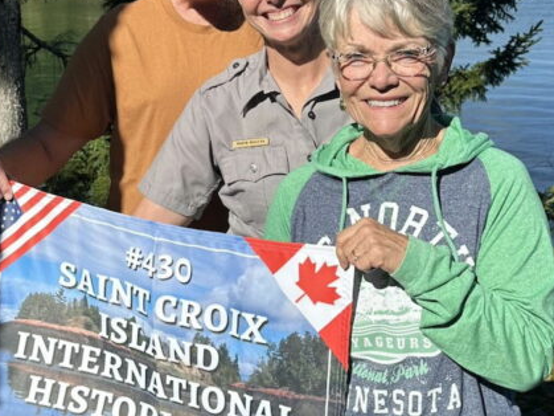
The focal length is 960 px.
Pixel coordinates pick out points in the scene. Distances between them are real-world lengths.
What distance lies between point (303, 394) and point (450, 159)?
0.62 metres

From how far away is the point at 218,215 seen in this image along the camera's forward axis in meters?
3.07

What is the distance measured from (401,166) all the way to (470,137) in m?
0.16

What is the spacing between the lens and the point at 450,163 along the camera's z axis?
6.61 ft

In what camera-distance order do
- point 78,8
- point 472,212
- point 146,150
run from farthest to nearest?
1. point 78,8
2. point 146,150
3. point 472,212

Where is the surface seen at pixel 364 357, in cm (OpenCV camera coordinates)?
(19, 32, 211)

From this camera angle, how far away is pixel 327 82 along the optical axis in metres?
2.64

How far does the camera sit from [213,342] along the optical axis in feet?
7.63

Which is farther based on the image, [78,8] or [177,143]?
[78,8]

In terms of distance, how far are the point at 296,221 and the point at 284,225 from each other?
1.8 inches

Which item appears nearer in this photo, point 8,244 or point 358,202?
point 358,202

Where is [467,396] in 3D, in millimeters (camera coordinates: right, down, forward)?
(396, 392, 2040)

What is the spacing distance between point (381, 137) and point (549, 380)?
2863 mm

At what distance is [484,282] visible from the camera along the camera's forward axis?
1997 mm

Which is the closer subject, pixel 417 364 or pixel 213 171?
pixel 417 364

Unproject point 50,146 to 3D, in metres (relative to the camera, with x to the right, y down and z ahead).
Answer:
(-0.77, -0.21, 3.25)

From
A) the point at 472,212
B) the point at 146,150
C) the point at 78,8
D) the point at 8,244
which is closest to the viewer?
the point at 472,212

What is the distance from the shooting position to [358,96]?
6.95 ft

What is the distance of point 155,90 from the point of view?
10.4 feet

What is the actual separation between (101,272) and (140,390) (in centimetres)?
32

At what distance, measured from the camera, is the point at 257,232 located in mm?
2637

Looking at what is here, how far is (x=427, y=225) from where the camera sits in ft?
6.68

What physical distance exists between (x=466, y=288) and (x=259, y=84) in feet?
3.33
